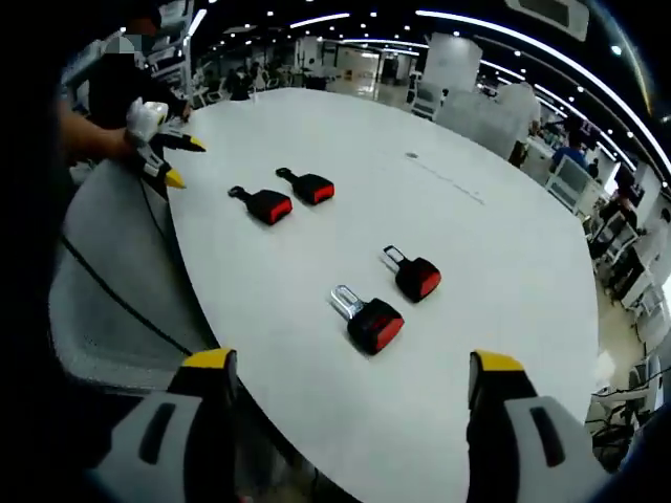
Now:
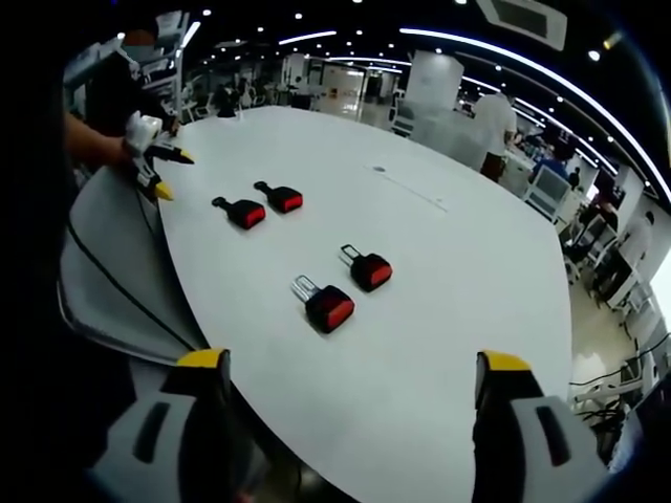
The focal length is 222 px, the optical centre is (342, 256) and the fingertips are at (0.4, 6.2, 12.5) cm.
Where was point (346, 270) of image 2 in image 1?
[389, 276]
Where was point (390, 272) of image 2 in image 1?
[439, 280]
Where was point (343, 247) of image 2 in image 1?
[386, 249]
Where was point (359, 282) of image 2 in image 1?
[405, 291]
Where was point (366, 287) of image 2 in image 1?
[414, 297]
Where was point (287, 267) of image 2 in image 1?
[322, 272]
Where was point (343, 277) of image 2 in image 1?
[386, 284]
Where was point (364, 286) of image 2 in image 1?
[411, 296]
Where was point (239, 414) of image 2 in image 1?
[259, 425]
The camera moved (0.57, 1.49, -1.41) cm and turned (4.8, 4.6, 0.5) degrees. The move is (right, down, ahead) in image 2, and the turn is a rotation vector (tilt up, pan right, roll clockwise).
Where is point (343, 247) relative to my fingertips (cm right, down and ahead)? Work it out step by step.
Same point in image 1: (386, 249)
Lens distortion: too large to triangulate
Estimated depth ≈ 36.9 cm
Right of the camera = (x - centre x) × depth / focal length = (343 - 342) × 36.9 / 222 = 0.2 cm
Down from the camera = (y - centre y) × depth / focal length = (247 - 256) × 36.9 / 222 = -1.5 cm
From the fingertips = (right, down, depth) - fingertips = (0.2, -1.5, 36.9) - (0.4, 6.2, 12.5) = (-0.2, -7.7, 24.4) cm
Is that point where the fingertips would close? no
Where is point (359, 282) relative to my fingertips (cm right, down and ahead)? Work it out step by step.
Same point in image 1: (405, 291)
Lens distortion: too large to triangulate
Estimated depth ≈ 31.9 cm
Right of the camera = (x - centre x) × depth / focal length = (359 - 342) × 31.9 / 222 = 2.4 cm
Down from the camera = (y - centre y) × depth / focal length = (282 - 256) × 31.9 / 222 = 3.7 cm
From the fingertips = (right, down, depth) - fingertips = (2.4, 3.7, 31.9) - (0.4, 6.2, 12.5) = (2.0, -2.5, 19.4) cm
Is that point where the fingertips would close? no
